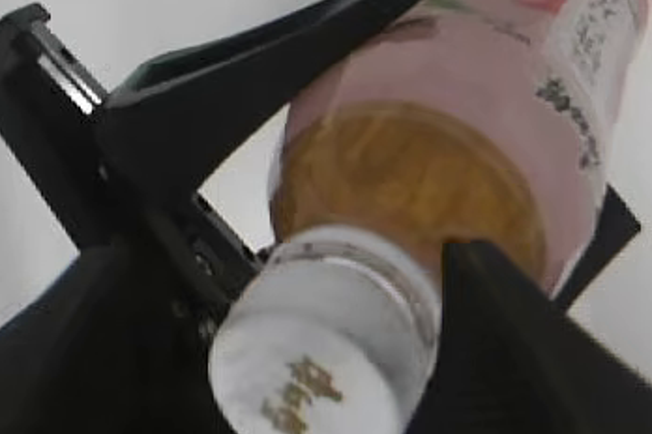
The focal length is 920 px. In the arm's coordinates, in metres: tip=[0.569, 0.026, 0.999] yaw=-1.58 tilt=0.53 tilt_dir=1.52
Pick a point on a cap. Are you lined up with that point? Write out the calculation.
Cap: at (321, 363)
Going straight down, the gripper lands at: (407, 183)
Gap right in the image ≈ 0.002 m
Gap up in the image ≈ -0.012 m
Image right, in the arm's axes = (cos(yaw), sin(yaw)) = (cos(-1.58), sin(-1.58)) = (-0.009, -1.000)
Image up, in the arm's axes = (-sin(yaw), cos(yaw)) = (1.000, -0.009)
Move = gap right × image right + gap up × image up = 0.002 × (-0.009, -1.000) + (-0.012) × (1.000, -0.009) = (-0.012, -0.002) m
New position = tip + move = (0.569, 0.026) + (-0.012, -0.002) = (0.557, 0.024) m
Length of the move = √((-0.012)² + (-0.002)²) = 0.012 m
Lined up (within 0.02 m)? 0.012 < 0.02, so yes
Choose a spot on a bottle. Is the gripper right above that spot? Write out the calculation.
Bottle: at (459, 130)
Going straight down, the gripper lands at: (407, 183)
Gap right in the image ≈ 0.005 m
Gap up in the image ≈ 0.006 m
Image right, in the arm's axes = (cos(yaw), sin(yaw)) = (cos(-1.58), sin(-1.58)) = (-0.009, -1.000)
Image up, in the arm's axes = (-sin(yaw), cos(yaw)) = (1.000, -0.009)
Move = gap right × image right + gap up × image up = 0.005 × (-0.009, -1.000) + 0.006 × (1.000, -0.009) = (0.006, -0.005) m
New position = tip + move = (0.569, 0.026) + (0.006, -0.005) = (0.575, 0.021) m
Length of the move = √(0.006² + (-0.005)²) = 0.008 m
Lined up (within 0.02 m)? 0.008 < 0.02, so yes
